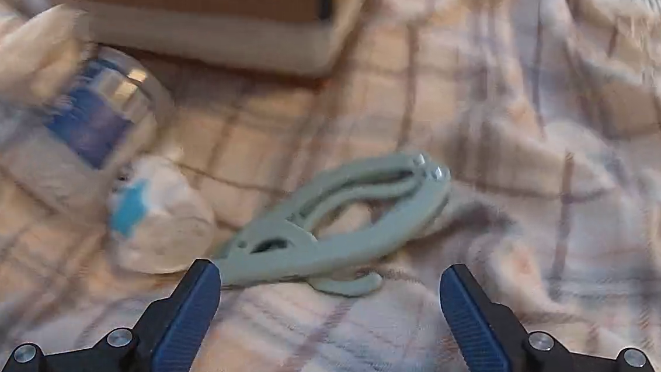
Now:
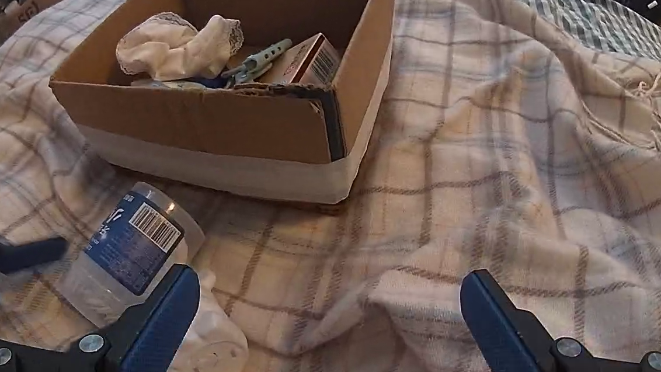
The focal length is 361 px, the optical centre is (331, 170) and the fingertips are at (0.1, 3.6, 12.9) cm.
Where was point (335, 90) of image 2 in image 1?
out of view
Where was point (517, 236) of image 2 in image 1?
[501, 132]
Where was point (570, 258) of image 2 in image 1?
[556, 161]
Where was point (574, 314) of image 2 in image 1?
[560, 219]
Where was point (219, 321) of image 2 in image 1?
[186, 194]
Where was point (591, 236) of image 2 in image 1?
[575, 147]
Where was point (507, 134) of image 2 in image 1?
[495, 36]
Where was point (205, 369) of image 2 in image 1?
[169, 250]
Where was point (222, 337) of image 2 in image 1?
[189, 211]
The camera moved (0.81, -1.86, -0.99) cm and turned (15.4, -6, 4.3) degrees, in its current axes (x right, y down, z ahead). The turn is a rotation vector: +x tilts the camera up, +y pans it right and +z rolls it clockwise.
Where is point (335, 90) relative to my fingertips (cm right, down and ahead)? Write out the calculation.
Same point in image 1: out of view, so can't triangulate
Depth ≈ 15.2 cm
Right of the camera = (x - centre x) · depth / focal length = (335 - 331) · 15.2 / 361 = 0.2 cm
Down from the camera = (y - centre y) · depth / focal length = (90 - 170) · 15.2 / 361 = -3.4 cm
From the fingertips = (right, down, depth) - fingertips = (0.2, -3.4, 15.2) - (0.1, 3.6, 12.9) = (0.1, -7.0, 2.3) cm
Would closing now pinch that exact spot? no
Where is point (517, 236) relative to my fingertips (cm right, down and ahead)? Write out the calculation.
Same point in image 1: (501, 132)
Lens distortion: too large to triangulate
Depth ≈ 16.6 cm
Right of the camera ≈ 9.6 cm
Down from the camera ≈ 3.4 cm
From the fingertips = (right, down, depth) - fingertips = (9.6, 3.4, 16.6) - (0.1, 3.6, 12.9) = (9.5, -0.2, 3.7) cm
Would closing now pinch that exact spot? no
